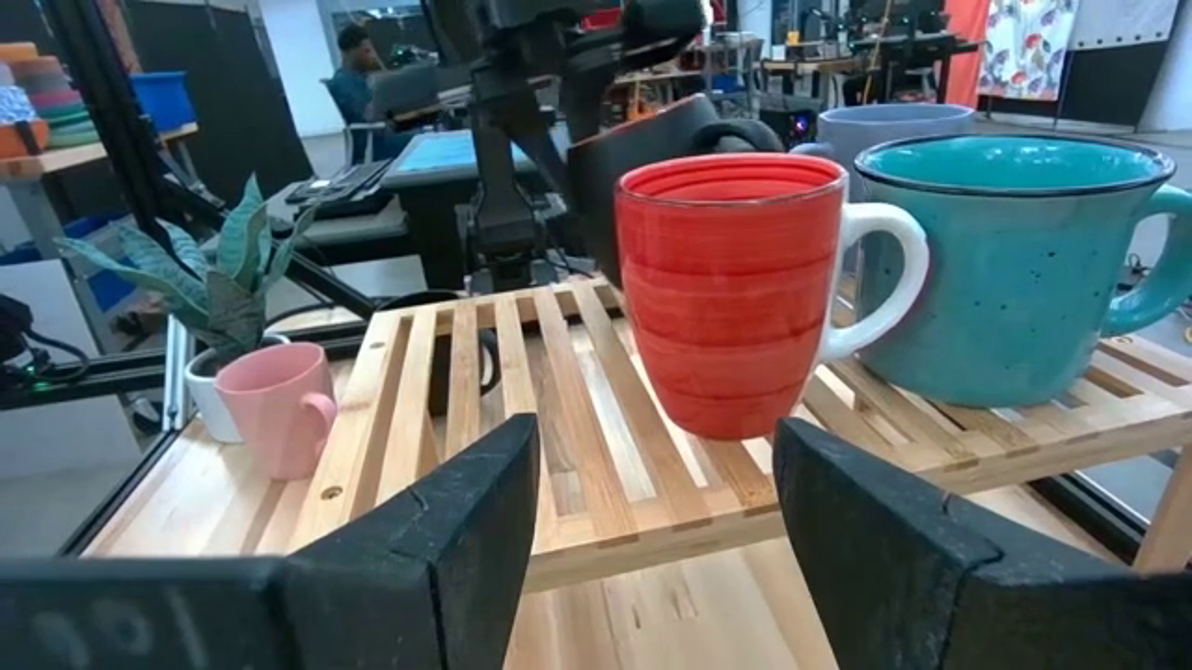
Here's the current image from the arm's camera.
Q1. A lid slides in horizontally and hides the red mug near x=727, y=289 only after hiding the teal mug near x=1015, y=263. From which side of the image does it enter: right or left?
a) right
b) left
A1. a) right

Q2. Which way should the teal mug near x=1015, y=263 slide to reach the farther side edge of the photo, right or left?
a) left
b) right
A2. a) left

